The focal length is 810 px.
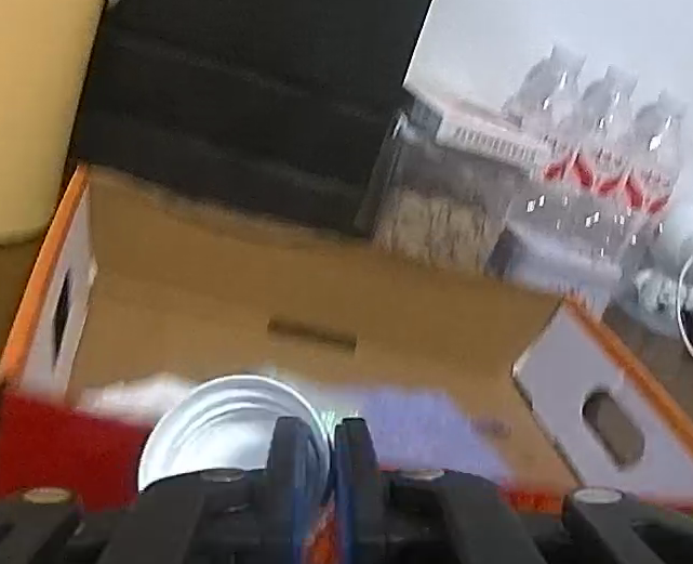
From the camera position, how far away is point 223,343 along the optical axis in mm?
468

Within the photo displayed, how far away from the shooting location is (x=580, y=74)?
717mm

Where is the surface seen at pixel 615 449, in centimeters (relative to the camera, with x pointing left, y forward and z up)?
(-15.4, 44.0, -9.7)

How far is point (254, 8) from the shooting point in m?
0.580

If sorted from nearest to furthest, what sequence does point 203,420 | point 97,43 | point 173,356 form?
point 203,420, point 173,356, point 97,43

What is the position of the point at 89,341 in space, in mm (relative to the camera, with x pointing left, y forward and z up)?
(137, 417, -33)

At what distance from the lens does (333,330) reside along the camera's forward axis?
1.684ft

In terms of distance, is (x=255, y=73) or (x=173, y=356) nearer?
(x=173, y=356)

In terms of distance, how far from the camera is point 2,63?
428mm

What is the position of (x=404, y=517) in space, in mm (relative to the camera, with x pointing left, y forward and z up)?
(-8, 103, -31)

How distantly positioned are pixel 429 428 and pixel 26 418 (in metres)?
0.245

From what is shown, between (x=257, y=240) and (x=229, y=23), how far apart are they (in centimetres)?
20.2

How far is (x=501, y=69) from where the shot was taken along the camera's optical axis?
28.92 inches

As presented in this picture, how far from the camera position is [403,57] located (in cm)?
60.2

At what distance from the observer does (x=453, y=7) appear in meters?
0.704

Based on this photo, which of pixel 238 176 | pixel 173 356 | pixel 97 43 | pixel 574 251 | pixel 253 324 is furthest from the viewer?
pixel 574 251

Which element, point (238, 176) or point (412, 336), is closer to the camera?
point (412, 336)

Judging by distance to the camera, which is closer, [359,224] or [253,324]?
[253,324]

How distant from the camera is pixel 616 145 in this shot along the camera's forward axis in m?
0.750

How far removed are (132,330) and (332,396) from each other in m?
0.117

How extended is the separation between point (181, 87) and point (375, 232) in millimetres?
196

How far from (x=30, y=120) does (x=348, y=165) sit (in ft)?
0.854

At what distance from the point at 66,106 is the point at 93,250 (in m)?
0.100
